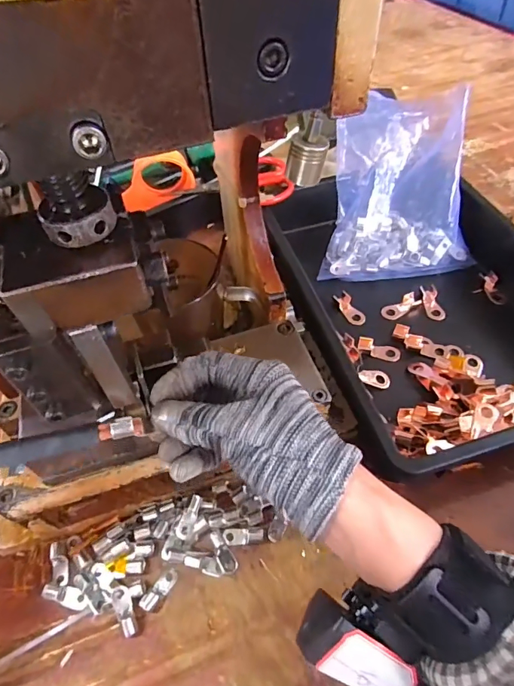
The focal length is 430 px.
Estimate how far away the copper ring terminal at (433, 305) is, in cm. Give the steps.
Edges: (425, 287), (438, 321)
Real size ≈ 4.0 cm
Size in the image = √((438 - 425)² + (321 - 287)²) = 36 px
Depth = focal length · real size / size in the image = 430 · 4.0 / 36 = 47.8 cm
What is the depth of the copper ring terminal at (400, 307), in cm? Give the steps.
Edges: (382, 316), (417, 295)
Real size ≈ 4.4 cm
Size in the image = √((417 - 382)² + (316 - 295)²) = 41 px
Depth = focal length · real size / size in the image = 430 · 4.4 / 41 = 46.1 cm
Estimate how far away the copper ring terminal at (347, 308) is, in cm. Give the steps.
Edges: (339, 295), (361, 325)
Real size ≈ 4.1 cm
Size in the image = √((361 - 339)² + (325 - 295)²) = 37 px
Depth = focal length · real size / size in the image = 430 · 4.1 / 37 = 47.6 cm
